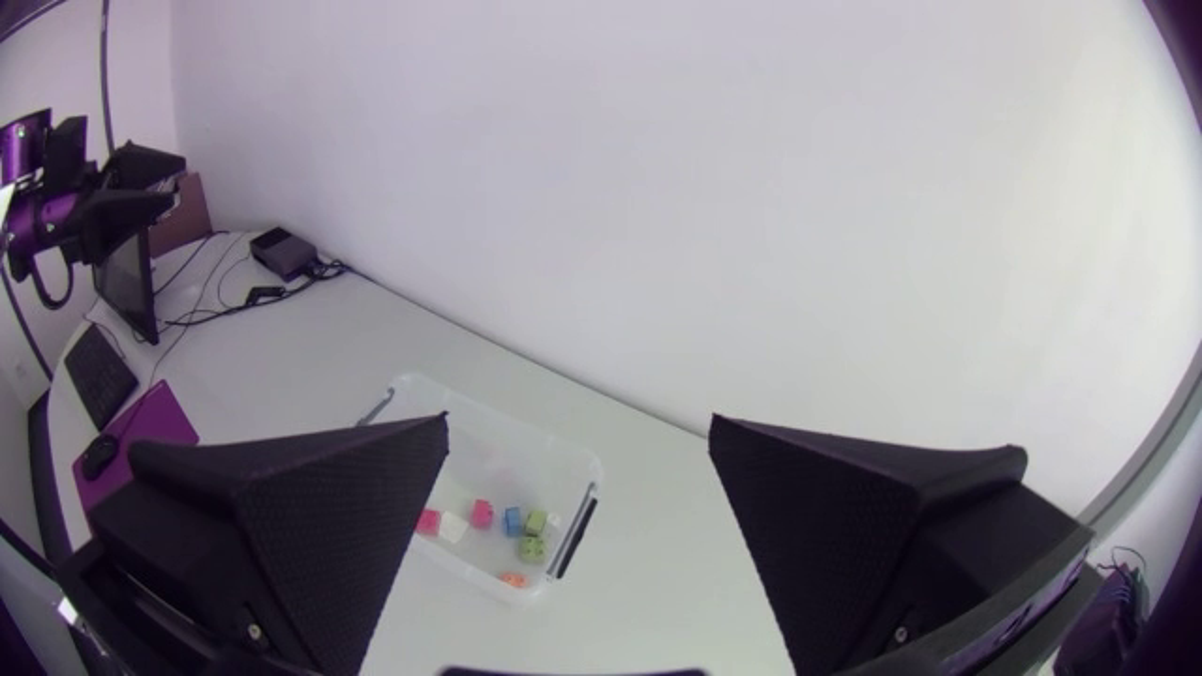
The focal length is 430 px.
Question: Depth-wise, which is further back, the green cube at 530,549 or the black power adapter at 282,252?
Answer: the black power adapter

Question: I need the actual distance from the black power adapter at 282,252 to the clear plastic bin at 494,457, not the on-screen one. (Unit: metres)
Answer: 0.837 metres

